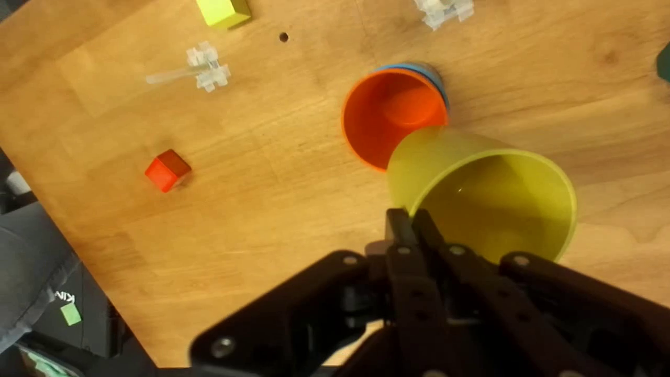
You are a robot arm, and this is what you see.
Reading this image like a line of Arabic text, which would you reach first, the red cup at column 394, row 102 or the yellow block at column 226, row 17? -> the red cup
Suppose someone at the camera is told the red cup at column 394, row 102 is rightward of the red block at column 168, row 169. Were they told the truth? -> yes
If a sideways scanning beam hits the red block at column 168, row 169 after the yellow cup at column 494, row 192, is it travelling toward the left or right? -> left
If this photo were printed mirror-reversed across a two-page spread, which page would the yellow cup at column 494, row 192 be on, right or left? -> left
If the gripper traveled in a straight line from the camera to each object, which trip would be shorter, the red block at column 168, row 169 or the yellow cup at column 494, row 192? -> the yellow cup
If someone wrongly assumed the yellow cup at column 494, row 192 and the red block at column 168, row 169 were equally far from the camera, would they overestimate or underestimate how big the red block at column 168, row 169 is compared with the yellow cup at column 494, row 192? -> underestimate
